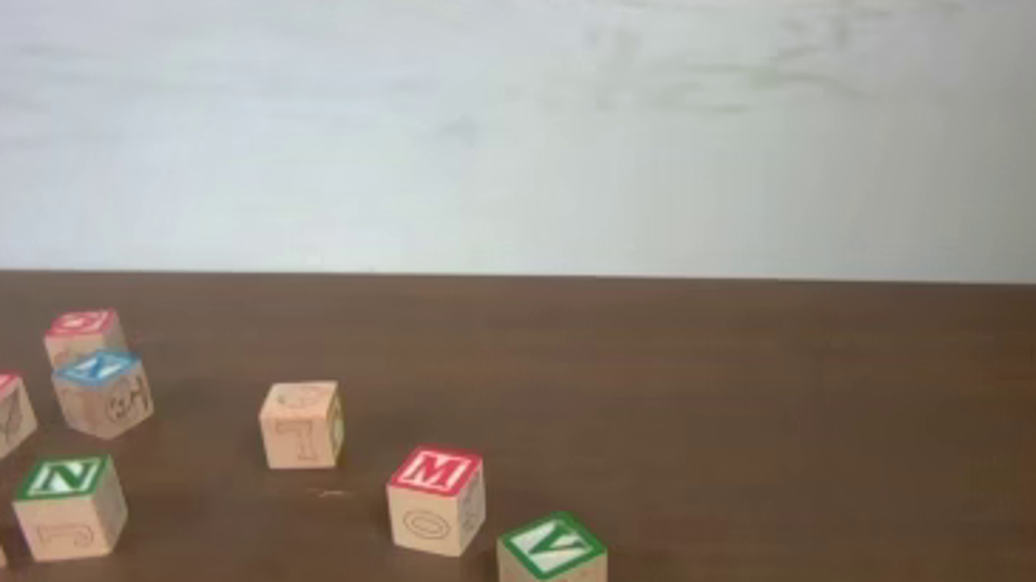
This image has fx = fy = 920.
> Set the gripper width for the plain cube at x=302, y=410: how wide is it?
3.5 cm wide.
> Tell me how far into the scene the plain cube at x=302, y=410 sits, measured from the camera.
About 41.6 cm from the camera.
